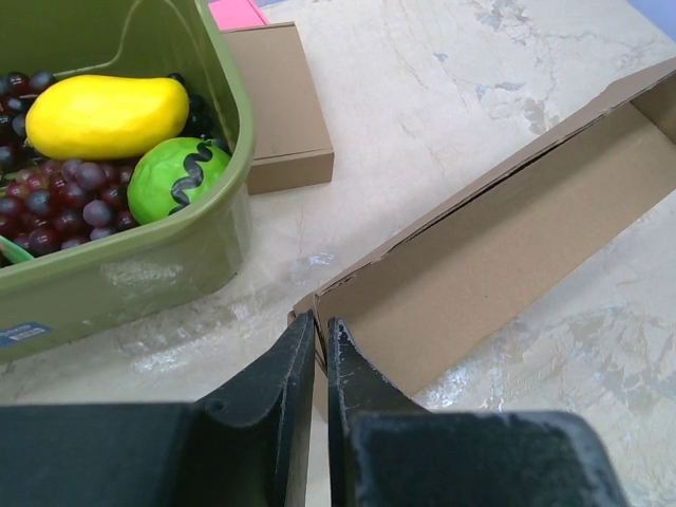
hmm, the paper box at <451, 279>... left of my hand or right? right
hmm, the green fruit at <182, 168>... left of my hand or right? left
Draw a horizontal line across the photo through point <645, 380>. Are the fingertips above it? yes
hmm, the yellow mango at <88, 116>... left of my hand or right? left
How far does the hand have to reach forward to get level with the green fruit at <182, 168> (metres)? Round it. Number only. 0.14
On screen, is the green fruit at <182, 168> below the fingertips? no
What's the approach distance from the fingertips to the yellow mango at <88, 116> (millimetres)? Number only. 201
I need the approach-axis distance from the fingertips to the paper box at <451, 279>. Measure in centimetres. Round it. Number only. 5
